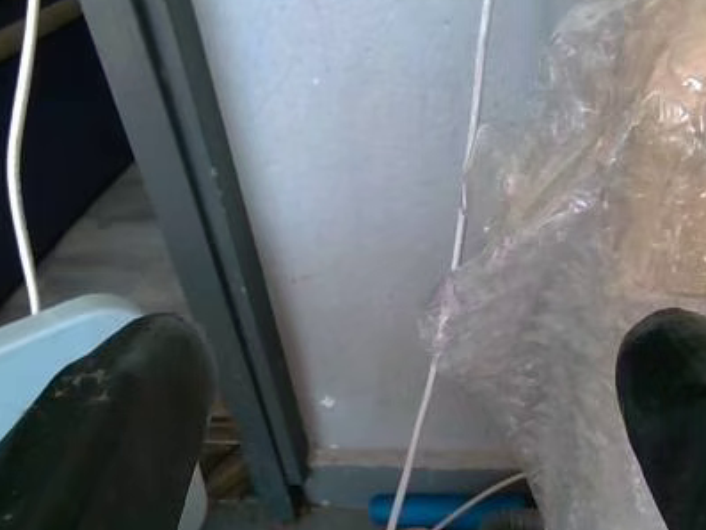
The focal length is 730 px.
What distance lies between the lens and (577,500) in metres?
0.199

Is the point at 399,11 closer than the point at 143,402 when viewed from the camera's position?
No

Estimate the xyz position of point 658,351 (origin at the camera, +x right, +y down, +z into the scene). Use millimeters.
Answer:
(40, 11, 93)

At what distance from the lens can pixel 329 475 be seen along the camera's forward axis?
0.997m

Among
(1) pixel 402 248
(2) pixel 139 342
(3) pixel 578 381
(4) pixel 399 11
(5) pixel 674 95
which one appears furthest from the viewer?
(1) pixel 402 248

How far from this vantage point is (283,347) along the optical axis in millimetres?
927

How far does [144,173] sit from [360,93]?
0.771ft

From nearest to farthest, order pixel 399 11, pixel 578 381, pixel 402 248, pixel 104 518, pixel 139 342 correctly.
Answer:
1. pixel 104 518
2. pixel 139 342
3. pixel 578 381
4. pixel 399 11
5. pixel 402 248

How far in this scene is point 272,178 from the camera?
80.8cm

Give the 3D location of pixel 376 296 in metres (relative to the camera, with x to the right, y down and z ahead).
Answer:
(0.028, 0.038, 0.865)

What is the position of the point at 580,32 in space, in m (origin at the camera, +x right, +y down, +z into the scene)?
(0.048, -0.049, 0.154)

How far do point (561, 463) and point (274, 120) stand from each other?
622 mm

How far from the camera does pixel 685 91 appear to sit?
0.131 metres

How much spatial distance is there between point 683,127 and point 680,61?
0.012 m

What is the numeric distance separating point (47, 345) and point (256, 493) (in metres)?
0.664

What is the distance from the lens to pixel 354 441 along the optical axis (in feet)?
3.269

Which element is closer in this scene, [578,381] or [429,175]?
[578,381]

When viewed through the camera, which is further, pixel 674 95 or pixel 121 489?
pixel 674 95

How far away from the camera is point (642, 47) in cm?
13.8

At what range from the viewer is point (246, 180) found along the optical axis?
0.812m

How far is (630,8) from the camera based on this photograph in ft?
0.471

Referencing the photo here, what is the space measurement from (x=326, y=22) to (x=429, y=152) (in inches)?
6.46

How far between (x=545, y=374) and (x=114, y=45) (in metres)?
0.609
